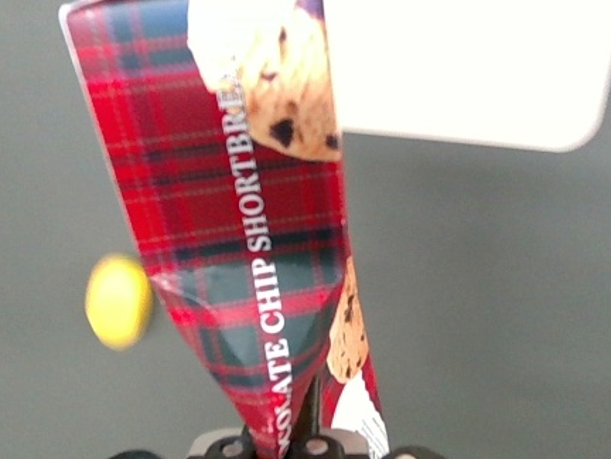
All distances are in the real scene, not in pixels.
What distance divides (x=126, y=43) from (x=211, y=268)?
43 millimetres

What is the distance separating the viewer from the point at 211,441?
0.410 ft

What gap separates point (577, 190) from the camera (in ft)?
1.632

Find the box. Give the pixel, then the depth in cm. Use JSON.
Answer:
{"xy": [243, 227], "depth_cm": 10.5}

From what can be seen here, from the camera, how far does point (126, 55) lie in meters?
0.093

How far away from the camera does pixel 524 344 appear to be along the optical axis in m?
0.542

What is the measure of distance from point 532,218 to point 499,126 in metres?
0.096

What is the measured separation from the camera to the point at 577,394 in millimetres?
552

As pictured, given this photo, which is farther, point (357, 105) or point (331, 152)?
point (357, 105)

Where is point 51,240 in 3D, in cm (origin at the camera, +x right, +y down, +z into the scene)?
(-24.3, 1.0, 53.2)

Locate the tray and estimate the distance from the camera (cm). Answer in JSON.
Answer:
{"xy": [433, 2], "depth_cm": 45.0}

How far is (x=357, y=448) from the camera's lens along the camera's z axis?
5.03 inches

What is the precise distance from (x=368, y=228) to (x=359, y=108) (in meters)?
0.112

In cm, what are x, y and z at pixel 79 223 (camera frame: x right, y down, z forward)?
(-21.3, -0.6, 52.4)

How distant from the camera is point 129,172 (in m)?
0.101

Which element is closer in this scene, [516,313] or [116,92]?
[116,92]

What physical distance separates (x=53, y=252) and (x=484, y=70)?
1.423 feet

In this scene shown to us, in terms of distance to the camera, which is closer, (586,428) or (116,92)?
(116,92)

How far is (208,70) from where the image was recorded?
94 mm
